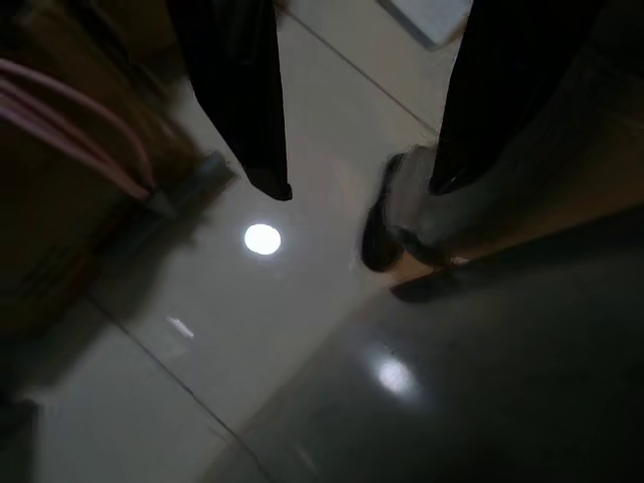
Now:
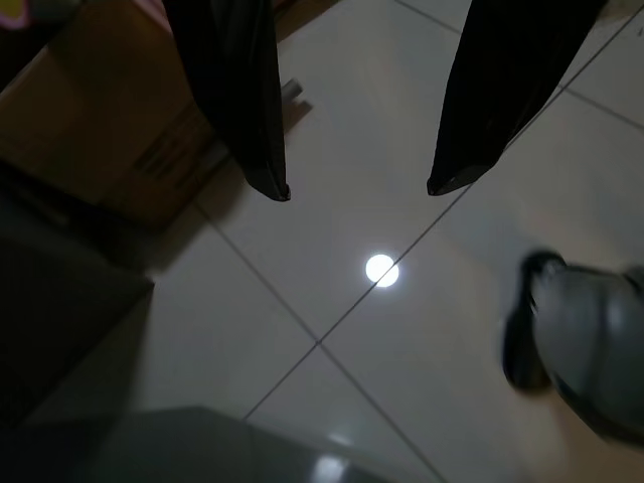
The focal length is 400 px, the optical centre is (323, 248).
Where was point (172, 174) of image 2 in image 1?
[59, 282]
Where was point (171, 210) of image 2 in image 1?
[55, 309]
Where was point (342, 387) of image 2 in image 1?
out of view
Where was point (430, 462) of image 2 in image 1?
out of view
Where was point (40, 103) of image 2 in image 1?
out of view
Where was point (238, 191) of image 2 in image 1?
[150, 284]
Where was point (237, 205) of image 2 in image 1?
[151, 304]
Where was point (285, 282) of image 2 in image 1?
[222, 393]
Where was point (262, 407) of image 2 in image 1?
out of view
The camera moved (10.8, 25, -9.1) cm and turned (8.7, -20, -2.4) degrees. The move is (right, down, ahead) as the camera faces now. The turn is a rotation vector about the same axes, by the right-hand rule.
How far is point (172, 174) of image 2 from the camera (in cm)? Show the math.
Same point in image 1: (59, 282)
Lens distortion: small
With the camera's turn undone = (59, 282) rotated by (-8.7, 20, 2.4) degrees = (222, 328)
Disparity in y = 328 - 174 = 154 px
Pixels from centre = 328 - 248 = 80 px
Depth = (focal length · move down - pixels from centre · move ahead) / disparity = (400 · 25 - 80 · (-9.1)) / 154 = (10000 - (-728)) / 154 = 10728 / 154 = 69.7 cm
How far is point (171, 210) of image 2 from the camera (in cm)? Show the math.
Same point in image 1: (55, 309)
Lens distortion: small
With the camera's turn undone = (55, 309) rotated by (-8.7, 20, 2.4) degrees = (217, 352)
Disparity in y = 352 - 210 = 142 px
Pixels from centre = 352 - 248 = 104 px
Depth = (focal length · move down - pixels from centre · move ahead) / disparity = (400 · 25 - 104 · (-9.1)) / 142 = (10000 - (-946.4)) / 142 = 10946.4 / 142 = 77.1 cm
